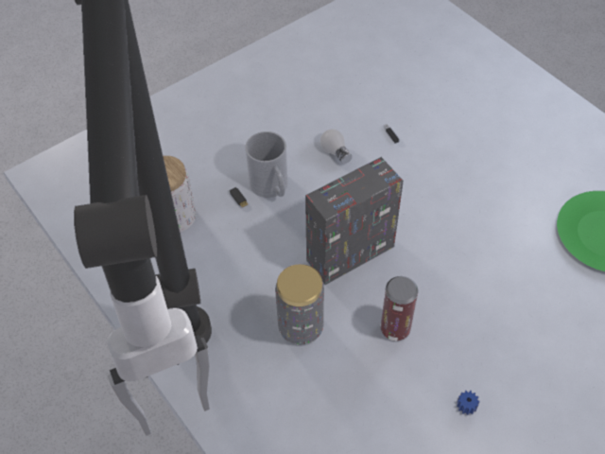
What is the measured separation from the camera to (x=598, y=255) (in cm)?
147.7

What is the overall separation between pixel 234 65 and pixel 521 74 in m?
0.635

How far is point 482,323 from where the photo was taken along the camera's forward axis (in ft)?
4.608

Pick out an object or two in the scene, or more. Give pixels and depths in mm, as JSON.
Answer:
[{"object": "bulb", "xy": [336, 145], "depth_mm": 1600}, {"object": "mug", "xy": [267, 172], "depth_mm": 1512}]

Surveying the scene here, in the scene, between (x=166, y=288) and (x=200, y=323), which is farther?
(x=200, y=323)

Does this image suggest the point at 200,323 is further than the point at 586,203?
No

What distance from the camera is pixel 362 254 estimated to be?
1.451 m

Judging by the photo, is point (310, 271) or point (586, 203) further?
point (586, 203)

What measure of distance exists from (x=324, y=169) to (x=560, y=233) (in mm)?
470

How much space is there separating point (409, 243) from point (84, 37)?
0.840 metres

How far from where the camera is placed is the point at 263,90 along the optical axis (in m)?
1.749

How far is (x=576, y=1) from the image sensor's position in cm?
323.4

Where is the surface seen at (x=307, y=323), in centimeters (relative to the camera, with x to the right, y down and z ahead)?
(0.9, 15.8, 132.0)

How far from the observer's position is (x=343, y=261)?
4.685 feet

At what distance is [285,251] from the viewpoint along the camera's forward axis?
150.0 cm

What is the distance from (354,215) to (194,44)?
1979 millimetres

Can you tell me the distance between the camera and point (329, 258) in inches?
54.76

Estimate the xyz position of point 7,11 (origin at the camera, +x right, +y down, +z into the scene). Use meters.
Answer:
(-1.199, -0.873, 3.250)
